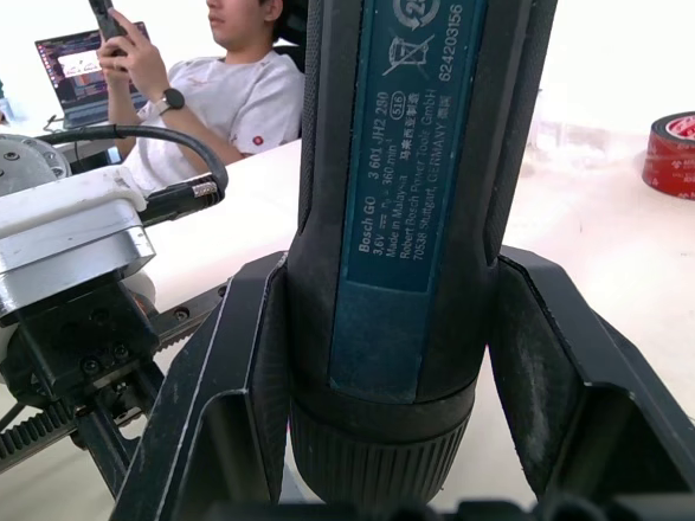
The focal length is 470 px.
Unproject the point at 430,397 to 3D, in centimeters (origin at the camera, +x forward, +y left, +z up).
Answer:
(8.2, -1.5, -2.4)

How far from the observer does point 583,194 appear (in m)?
0.45

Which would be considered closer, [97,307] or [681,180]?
[97,307]

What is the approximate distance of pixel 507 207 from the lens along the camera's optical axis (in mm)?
72

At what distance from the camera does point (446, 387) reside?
8.2 cm

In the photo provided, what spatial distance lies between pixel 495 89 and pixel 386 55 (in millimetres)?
15

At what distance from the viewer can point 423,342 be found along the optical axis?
0.08 m

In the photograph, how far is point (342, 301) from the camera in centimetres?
7.6

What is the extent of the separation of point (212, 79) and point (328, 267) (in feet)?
3.38

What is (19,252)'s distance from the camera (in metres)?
0.12

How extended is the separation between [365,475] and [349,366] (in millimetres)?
24

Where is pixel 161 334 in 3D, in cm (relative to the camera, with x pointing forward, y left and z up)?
(16.6, 6.7, -2.7)

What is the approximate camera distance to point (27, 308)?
0.12 m

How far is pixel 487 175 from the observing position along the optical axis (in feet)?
0.22

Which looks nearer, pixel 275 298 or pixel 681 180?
pixel 275 298

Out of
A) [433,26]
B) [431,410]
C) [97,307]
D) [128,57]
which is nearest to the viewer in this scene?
[433,26]

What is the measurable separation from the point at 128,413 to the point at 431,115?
0.15m

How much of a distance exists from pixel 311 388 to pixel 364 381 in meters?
0.01

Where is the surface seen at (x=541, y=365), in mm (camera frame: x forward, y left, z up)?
(66, -27, -15)

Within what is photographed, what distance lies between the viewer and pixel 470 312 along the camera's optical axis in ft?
0.25

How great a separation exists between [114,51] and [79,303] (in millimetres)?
903

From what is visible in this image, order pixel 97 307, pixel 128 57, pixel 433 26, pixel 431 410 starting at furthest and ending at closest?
pixel 128 57
pixel 97 307
pixel 431 410
pixel 433 26
